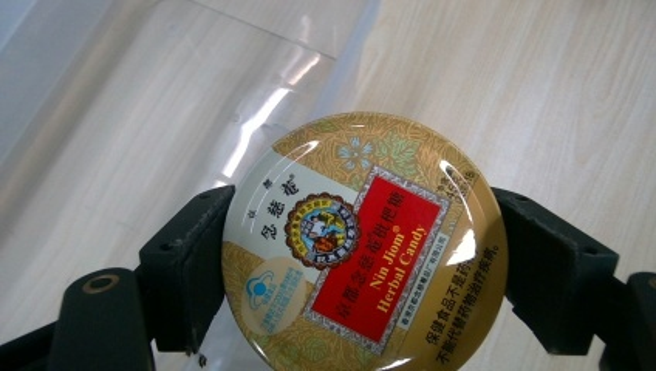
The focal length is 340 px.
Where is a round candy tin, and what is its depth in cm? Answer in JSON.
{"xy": [365, 251], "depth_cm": 7.9}
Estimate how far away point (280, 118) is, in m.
0.240
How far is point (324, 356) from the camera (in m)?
0.077
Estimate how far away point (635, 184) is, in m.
0.228
